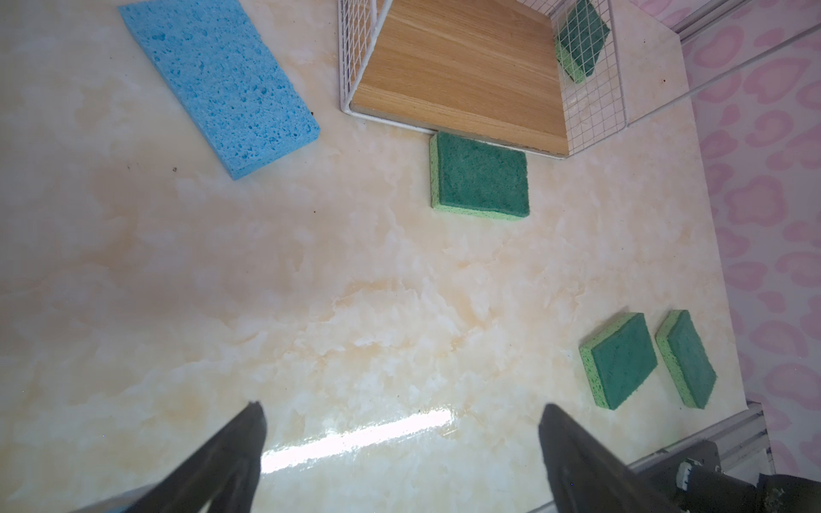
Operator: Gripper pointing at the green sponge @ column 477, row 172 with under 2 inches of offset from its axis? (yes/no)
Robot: no
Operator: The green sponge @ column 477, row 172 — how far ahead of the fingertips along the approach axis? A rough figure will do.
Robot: approximately 9 inches
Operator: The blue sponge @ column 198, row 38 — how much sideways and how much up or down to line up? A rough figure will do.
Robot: left: 6 inches and up: 5 inches
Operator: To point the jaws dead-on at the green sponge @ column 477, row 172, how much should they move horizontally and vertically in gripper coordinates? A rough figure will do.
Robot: right: 3 inches and up: 1 inch
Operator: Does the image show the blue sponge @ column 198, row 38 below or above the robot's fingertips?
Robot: above
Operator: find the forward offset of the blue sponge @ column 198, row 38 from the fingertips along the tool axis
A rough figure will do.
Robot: approximately 7 inches
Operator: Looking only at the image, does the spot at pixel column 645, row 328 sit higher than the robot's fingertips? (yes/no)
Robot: yes
